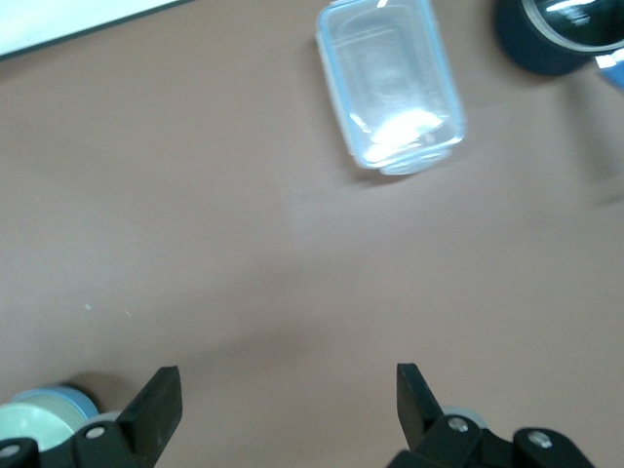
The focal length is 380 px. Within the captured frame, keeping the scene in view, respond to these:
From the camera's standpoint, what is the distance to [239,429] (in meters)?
0.546

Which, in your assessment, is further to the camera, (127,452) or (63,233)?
(63,233)

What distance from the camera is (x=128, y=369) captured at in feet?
1.796

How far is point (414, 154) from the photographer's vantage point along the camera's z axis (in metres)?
0.466

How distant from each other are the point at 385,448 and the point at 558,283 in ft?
1.117

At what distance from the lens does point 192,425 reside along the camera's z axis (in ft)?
1.798

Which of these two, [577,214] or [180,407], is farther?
[577,214]

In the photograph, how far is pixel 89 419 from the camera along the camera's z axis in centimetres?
50.9

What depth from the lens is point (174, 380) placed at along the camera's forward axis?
0.469ft

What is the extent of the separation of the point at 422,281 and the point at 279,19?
41.5 cm

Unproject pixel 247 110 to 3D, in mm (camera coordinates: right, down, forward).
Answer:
(-93, -173, 522)

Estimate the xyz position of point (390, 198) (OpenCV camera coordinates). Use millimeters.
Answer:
(106, -52, 527)

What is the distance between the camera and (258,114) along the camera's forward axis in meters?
0.522

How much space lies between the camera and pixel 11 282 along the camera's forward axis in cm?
54.6

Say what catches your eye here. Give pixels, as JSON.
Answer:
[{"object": "blue handle", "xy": [613, 72]}, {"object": "clear plastic lidded box", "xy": [391, 82]}]

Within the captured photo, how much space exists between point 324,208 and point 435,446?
17.36 inches

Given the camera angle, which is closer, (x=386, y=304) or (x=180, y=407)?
(x=180, y=407)

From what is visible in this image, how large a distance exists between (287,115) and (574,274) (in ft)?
1.513
